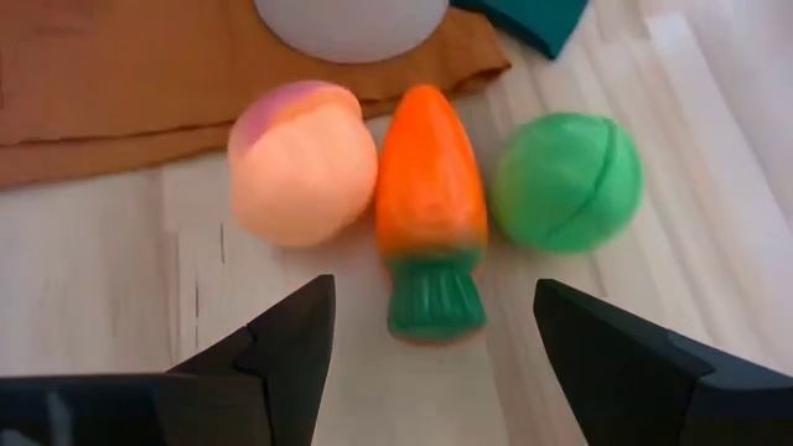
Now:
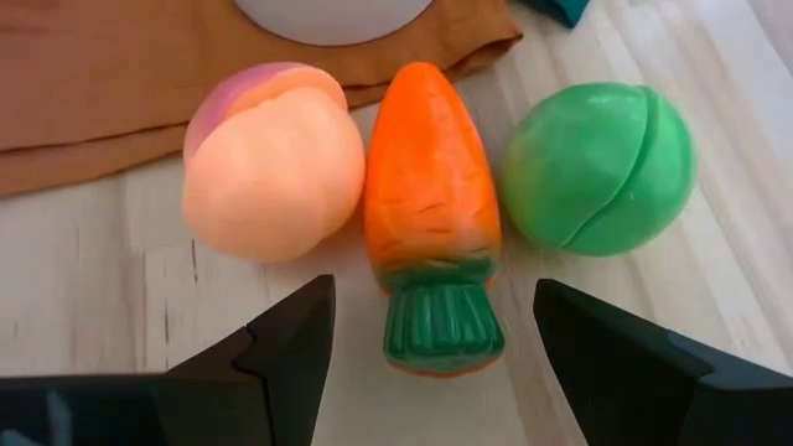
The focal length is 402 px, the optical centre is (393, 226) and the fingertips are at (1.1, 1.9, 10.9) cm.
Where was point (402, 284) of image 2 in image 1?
[405, 267]
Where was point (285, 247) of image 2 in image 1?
[312, 234]
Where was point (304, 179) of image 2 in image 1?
[331, 180]
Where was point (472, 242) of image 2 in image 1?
[464, 236]
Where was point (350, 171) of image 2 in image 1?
[365, 175]
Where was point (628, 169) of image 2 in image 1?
[592, 184]
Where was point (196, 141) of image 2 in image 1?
[242, 147]
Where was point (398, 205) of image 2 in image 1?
[405, 203]
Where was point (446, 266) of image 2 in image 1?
[442, 255]
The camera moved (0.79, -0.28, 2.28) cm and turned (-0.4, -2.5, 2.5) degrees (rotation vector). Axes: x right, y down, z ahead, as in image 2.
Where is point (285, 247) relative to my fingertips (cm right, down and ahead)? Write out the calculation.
In image 1: (312, 234)
Lens distortion: small
Corrected for the turn = (312, 234) rotated by (0.4, 2.5, -2.5) degrees = (330, 234)
Parallax in x = 330 - 285 = 45 px
Pixels from centre = 330 - 393 = -63 px
Depth = (focal length * move right - pixels from centre * move ahead) / parallax = (402 * 0.79 - (-63) * 2.28) / 45 = (317.58 - (-143.64)) / 45 = 461.22 / 45 = 10.2 cm
Right of the camera = (x - centre x) * depth / focal length = (285 - 393) * 10.2 / 402 = -2.7 cm
Down from the camera = (y - centre y) * depth / focal length = (247 - 226) * 10.2 / 402 = 0.5 cm
From the fingertips = (right, down, depth) - fingertips = (-2.7, 0.5, 10.2) - (1.1, 1.9, 10.9) = (-3.8, -1.4, -0.7) cm
Between the fingers? maybe
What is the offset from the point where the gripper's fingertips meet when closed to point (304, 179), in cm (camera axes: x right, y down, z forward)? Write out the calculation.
In image 1: (331, 180)
Lens distortion: small
Corrected for the turn = (331, 180) rotated by (0.4, 2.5, -2.5) degrees = (347, 180)
Parallax in x = 347 - 304 = 43 px
Pixels from centre = 347 - 393 = -46 px
Depth = (focal length * move right - pixels from centre * move ahead) / parallax = (402 * 0.79 - (-46) * 2.28) / 43 = (317.58 - (-104.88)) / 43 = 422.46 / 43 = 9.8 cm
Right of the camera = (x - centre x) * depth / focal length = (304 - 393) * 9.8 / 402 = -2.2 cm
Down from the camera = (y - centre y) * depth / focal length = (179 - 226) * 9.8 / 402 = -1.1 cm
From the fingertips = (right, down, depth) - fingertips = (-2.2, -1.1, 9.8) - (1.1, 1.9, 10.9) = (-3.3, -3.0, -1.1) cm
Between the fingers? no
